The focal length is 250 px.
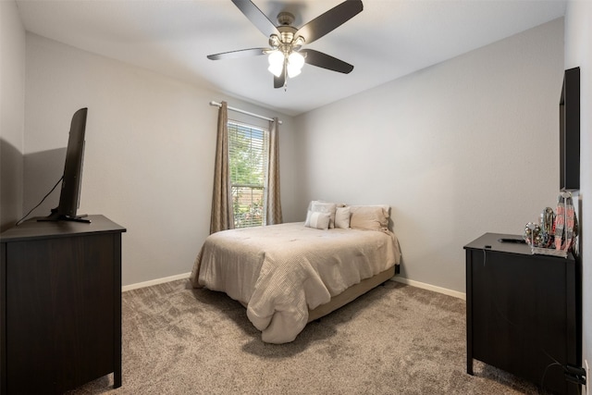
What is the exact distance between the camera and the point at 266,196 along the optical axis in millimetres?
4184

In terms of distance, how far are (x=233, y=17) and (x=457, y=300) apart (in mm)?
3346

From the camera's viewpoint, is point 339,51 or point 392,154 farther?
point 392,154

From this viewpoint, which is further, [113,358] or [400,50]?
[400,50]

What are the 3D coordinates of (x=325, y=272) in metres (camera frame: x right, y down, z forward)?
(0.24, 0.62, 2.07)

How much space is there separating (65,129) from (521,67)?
4.34 metres

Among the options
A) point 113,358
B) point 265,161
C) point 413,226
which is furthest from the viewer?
point 265,161

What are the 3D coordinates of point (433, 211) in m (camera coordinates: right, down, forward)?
(1.54, 0.16, 2.81)

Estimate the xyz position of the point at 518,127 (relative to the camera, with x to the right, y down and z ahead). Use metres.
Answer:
(2.00, -0.63, 2.25)

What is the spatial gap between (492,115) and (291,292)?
248cm

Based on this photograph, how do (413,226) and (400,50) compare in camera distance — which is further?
(413,226)

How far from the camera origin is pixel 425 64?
9.19 ft

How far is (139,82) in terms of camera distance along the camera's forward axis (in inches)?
115

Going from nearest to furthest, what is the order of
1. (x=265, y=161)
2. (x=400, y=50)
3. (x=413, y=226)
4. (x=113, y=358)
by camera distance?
(x=113, y=358)
(x=400, y=50)
(x=413, y=226)
(x=265, y=161)

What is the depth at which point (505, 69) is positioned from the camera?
2334 mm

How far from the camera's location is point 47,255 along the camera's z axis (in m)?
1.18

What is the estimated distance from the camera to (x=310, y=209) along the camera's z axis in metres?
3.69

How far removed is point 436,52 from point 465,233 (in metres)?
1.88

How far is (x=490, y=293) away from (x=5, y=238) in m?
2.40

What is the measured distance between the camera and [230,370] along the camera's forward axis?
1.52m

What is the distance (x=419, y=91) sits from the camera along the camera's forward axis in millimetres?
2930

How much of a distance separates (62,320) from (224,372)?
2.89 ft

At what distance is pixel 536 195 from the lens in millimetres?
2168
